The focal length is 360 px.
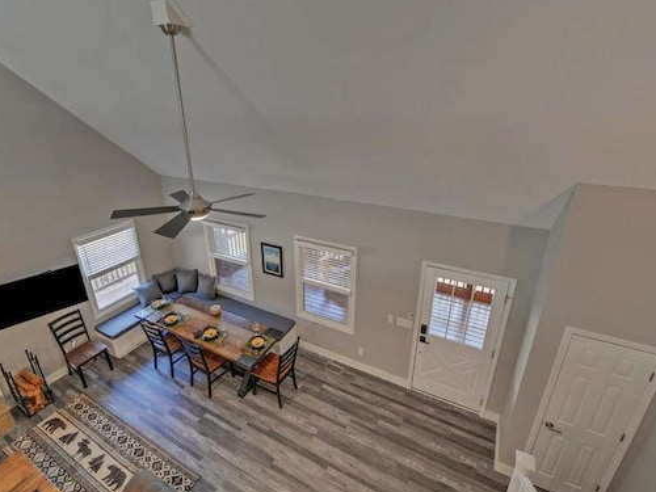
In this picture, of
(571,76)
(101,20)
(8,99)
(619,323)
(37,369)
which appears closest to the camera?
(571,76)

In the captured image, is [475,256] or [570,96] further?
[475,256]

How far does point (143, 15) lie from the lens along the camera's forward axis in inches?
94.9

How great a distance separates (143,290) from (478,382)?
18.3 ft

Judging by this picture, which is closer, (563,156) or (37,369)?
(563,156)

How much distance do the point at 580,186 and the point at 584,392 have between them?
210 centimetres

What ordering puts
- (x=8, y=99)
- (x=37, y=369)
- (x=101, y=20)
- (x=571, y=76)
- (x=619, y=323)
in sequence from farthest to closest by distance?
1. (x=37, y=369)
2. (x=8, y=99)
3. (x=619, y=323)
4. (x=101, y=20)
5. (x=571, y=76)

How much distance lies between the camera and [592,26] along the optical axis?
6.01ft

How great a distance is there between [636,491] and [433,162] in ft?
11.8

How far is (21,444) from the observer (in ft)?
14.2

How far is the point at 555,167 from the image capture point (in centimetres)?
297

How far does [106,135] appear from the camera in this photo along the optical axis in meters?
5.13

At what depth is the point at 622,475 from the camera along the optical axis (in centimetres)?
375

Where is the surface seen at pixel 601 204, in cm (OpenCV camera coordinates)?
(224, -35, 307)

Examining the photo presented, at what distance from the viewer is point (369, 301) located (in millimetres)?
5285

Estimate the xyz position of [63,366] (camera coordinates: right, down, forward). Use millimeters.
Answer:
(-4201, 1913, 5382)

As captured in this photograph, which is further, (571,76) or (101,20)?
(101,20)

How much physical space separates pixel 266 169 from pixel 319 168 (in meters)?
0.87

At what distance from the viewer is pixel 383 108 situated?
275cm

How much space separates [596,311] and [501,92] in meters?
2.30

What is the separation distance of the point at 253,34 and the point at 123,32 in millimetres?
1105

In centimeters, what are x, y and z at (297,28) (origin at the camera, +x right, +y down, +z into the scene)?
(-20, -136, 222)

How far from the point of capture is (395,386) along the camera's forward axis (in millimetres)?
5490
